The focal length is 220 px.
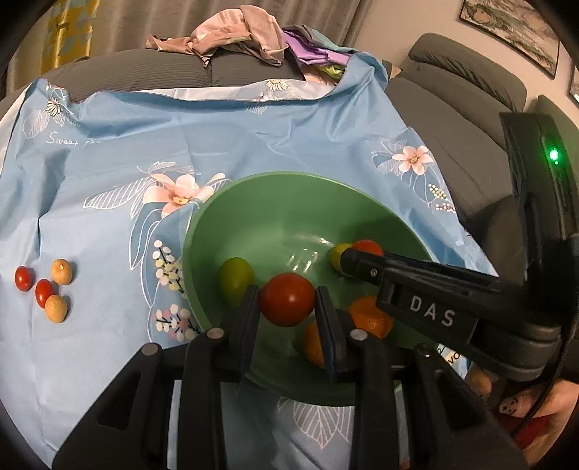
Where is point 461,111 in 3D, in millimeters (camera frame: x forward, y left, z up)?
(530, -629, 463)

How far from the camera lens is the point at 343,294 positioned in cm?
22.3

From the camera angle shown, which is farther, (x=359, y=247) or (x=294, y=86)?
(x=294, y=86)

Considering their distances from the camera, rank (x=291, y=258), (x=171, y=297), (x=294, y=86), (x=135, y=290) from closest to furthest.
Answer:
1. (x=171, y=297)
2. (x=135, y=290)
3. (x=291, y=258)
4. (x=294, y=86)

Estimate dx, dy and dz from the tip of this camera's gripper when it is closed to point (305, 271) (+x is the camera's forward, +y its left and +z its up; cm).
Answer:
(10.2, -1.6, -0.1)

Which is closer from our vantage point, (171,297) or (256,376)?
(256,376)

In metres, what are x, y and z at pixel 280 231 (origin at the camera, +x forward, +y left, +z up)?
(0.240, 0.010, 0.006)

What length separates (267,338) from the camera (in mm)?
170

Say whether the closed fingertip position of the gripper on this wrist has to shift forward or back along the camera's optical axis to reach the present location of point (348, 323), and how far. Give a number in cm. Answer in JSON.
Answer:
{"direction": "back", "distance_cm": 4.4}

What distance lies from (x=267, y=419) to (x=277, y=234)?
18.0 cm

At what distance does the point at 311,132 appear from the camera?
1.647 ft

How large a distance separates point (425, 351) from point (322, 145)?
51.3 cm

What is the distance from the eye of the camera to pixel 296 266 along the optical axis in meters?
0.233

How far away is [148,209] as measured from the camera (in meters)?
0.197

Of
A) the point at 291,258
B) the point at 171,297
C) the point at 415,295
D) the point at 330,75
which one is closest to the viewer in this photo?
the point at 415,295

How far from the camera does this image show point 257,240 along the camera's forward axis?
22.5 cm

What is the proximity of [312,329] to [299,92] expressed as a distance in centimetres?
53.2

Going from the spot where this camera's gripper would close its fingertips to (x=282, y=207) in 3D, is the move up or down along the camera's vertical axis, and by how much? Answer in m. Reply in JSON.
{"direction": "up", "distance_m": 0.065}

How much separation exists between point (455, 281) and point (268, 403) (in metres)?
0.147

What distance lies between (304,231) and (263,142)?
0.232 m

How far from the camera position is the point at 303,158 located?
0.427 metres

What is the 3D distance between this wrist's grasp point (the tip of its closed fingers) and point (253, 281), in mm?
58

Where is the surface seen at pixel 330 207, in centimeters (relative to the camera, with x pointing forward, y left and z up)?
(24.0, -4.5, 3.2)

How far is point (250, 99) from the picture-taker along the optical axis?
0.452 m

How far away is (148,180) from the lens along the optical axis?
21.7 centimetres

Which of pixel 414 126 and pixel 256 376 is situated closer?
pixel 256 376

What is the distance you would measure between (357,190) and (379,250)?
0.307 ft
